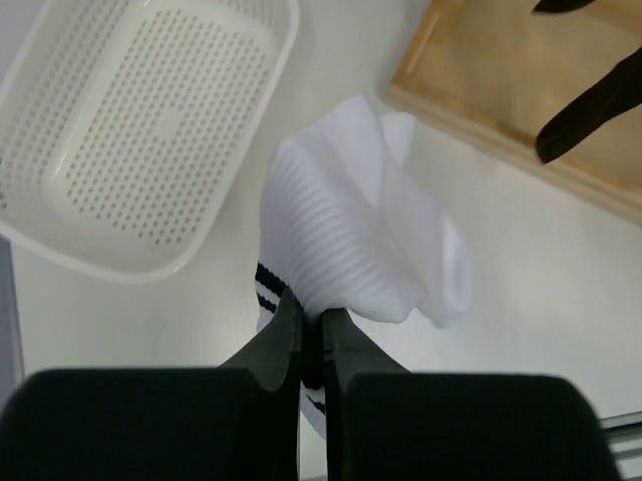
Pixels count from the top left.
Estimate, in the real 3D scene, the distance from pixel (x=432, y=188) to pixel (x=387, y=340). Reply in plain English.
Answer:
Best guess: 18.4 cm.
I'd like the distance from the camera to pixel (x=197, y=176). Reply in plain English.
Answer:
I'd estimate 45.4 cm.
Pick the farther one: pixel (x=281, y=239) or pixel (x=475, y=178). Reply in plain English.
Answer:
Pixel (x=475, y=178) sits farther back.
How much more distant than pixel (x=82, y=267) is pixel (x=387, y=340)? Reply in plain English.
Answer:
It's 8.5 cm deeper.
